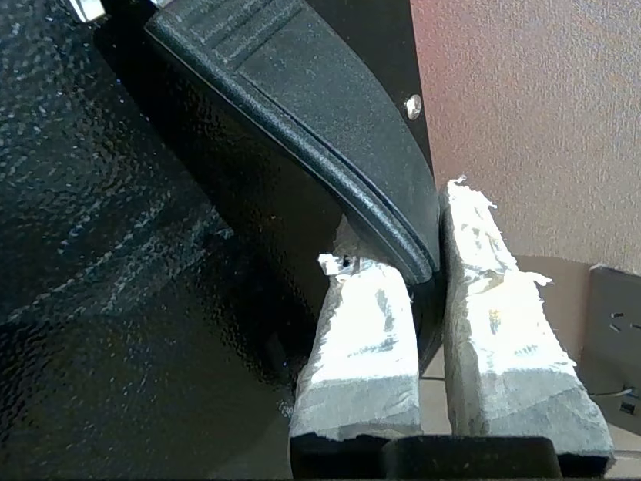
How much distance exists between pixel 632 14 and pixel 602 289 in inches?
7.97

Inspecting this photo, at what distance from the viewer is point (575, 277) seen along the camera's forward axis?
0.38m

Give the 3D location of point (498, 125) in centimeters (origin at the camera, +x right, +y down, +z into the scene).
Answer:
(12.9, -8.3, 34.4)

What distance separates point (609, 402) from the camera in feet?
1.38

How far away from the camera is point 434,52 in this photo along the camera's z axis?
345mm

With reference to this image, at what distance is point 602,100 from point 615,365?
0.23 metres

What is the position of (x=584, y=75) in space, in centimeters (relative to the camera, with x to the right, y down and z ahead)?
(16.6, -10.4, 29.1)

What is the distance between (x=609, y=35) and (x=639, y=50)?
0.75 inches

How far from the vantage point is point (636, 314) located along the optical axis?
0.36 metres

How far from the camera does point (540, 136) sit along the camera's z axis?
1.084ft

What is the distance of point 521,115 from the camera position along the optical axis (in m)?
0.33

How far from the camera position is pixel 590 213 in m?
0.34

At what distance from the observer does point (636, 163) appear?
0.30m

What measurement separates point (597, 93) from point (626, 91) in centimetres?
1.7

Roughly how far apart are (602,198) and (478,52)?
0.13m

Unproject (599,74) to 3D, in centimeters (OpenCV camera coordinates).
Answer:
(17.2, -10.3, 28.5)

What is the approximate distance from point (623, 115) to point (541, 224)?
0.10 m

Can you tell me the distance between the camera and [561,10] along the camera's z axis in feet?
0.92
